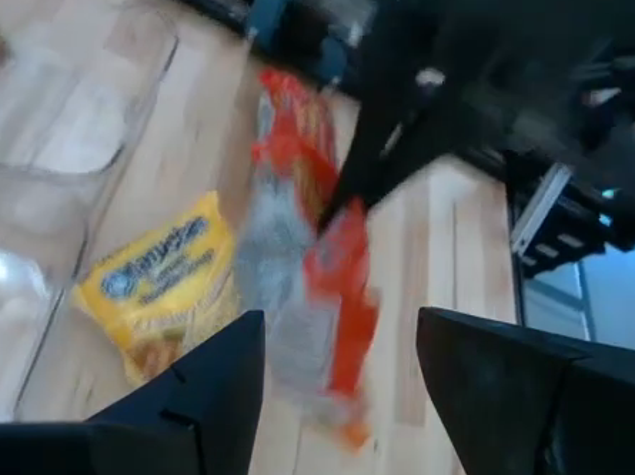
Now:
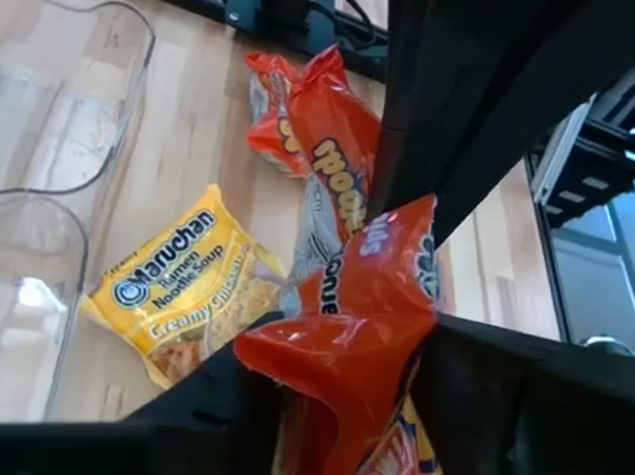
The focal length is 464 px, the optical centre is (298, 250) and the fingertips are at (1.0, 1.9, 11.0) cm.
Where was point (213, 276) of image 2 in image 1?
[201, 279]
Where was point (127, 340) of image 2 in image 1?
[108, 332]
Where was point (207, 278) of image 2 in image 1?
[195, 281]
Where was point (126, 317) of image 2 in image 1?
[110, 308]
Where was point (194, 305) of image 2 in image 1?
[179, 306]
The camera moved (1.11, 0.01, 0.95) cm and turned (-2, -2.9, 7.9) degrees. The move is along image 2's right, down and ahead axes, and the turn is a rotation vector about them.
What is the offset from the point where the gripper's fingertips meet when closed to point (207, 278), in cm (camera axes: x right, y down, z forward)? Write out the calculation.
Match in image 1: (195, 281)
Lens distortion: small
Without the rotation = (195, 281) rotated by (2, 2.9, -7.9) degrees = (224, 277)
Shift in x = 224 - 207 = 17 px
Pixels from centre = 224 - 298 = -74 px
Depth = (focal length · move right - pixels from centre · move ahead) / shift = (464 · 1.11 - (-74) · 0.95) / 17 = (515.04 - (-70.3)) / 17 = 585.34 / 17 = 34.4 cm
Right of the camera = (x - centre x) · depth / focal length = (207 - 298) · 34.4 / 464 = -6.7 cm
Down from the camera = (y - centre y) · depth / focal length = (278 - 250) · 34.4 / 464 = 2.1 cm
From the fingertips = (right, down, depth) - fingertips = (-6.7, 2.1, 34.4) - (1.0, 1.9, 11.0) = (-7.7, 0.2, 23.4) cm
Between the fingers? no
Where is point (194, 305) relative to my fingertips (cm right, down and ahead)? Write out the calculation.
Match in image 1: (179, 306)
Lens distortion: small
Without the rotation = (179, 306) rotated by (2, 2.9, -7.9) degrees = (212, 303)
Shift in x = 212 - 194 = 18 px
Pixels from centre = 212 - 298 = -86 px
Depth = (focal length · move right - pixels from centre · move ahead) / shift = (464 · 1.11 - (-86) · 0.95) / 18 = (515.04 - (-81.7)) / 18 = 596.74 / 18 = 33.2 cm
Right of the camera = (x - centre x) · depth / focal length = (194 - 298) · 33.2 / 464 = -7.4 cm
Down from the camera = (y - centre y) · depth / focal length = (305 - 250) · 33.2 / 464 = 3.9 cm
From the fingertips = (right, down, depth) - fingertips = (-7.4, 3.9, 33.2) - (1.0, 1.9, 11.0) = (-8.4, 2.0, 22.2) cm
Between the fingers? no
